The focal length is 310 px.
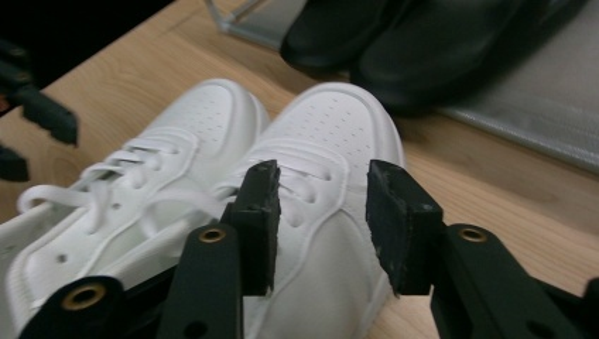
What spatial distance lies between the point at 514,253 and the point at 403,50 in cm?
15.8

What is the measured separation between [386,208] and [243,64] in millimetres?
302

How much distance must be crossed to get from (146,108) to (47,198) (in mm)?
215

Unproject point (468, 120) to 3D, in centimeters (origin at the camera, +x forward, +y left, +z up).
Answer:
(22.3, -12.4, 3.5)

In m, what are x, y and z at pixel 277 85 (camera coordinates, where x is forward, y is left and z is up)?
(0.307, 0.021, 0.084)

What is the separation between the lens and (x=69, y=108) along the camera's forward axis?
0.38m

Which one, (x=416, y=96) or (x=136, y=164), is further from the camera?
(x=416, y=96)

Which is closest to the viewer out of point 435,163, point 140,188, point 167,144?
point 140,188

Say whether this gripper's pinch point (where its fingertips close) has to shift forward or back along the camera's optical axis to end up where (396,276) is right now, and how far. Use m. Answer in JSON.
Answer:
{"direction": "back", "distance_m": 0.034}

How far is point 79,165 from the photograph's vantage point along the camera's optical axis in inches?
12.30

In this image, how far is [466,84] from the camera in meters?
0.22

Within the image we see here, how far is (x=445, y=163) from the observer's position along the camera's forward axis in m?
0.21

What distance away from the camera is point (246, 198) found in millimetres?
78

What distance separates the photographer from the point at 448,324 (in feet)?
0.22

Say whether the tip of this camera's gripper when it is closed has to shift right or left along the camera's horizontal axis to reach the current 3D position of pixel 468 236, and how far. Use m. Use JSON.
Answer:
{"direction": "right", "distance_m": 0.030}

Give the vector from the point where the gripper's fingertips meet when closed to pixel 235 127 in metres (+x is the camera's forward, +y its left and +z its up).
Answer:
(0.094, 0.052, 0.034)

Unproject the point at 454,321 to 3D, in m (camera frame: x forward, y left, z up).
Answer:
(0.065, -0.033, -0.033)

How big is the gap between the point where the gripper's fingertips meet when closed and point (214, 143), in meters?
0.11

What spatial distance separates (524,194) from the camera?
18.8 centimetres

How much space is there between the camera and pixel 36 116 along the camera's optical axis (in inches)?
7.64

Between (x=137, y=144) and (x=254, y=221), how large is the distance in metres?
0.15

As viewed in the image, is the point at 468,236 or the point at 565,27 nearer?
the point at 468,236

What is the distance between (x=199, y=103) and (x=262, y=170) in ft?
0.49

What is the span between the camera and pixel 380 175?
3.57 inches

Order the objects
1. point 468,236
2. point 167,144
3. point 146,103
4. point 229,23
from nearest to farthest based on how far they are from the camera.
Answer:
point 468,236 < point 167,144 < point 146,103 < point 229,23

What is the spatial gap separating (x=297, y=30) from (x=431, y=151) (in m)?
0.17

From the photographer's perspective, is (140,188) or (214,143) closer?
(140,188)
